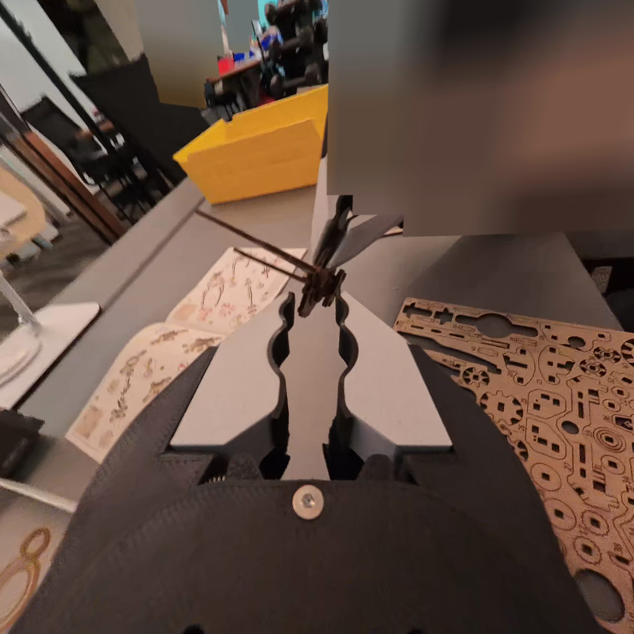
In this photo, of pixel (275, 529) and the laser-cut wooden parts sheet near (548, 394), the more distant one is the laser-cut wooden parts sheet near (548, 394).
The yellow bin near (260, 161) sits 0.472 metres from the camera.
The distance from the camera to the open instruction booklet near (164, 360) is 0.272 metres.
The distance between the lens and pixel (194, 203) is 0.613 metres.
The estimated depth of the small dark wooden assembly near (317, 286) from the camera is 0.146 metres.
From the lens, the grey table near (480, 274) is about 0.253 metres away.
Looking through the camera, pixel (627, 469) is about 0.140 metres away.
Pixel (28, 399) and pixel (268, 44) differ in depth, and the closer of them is pixel (28, 399).
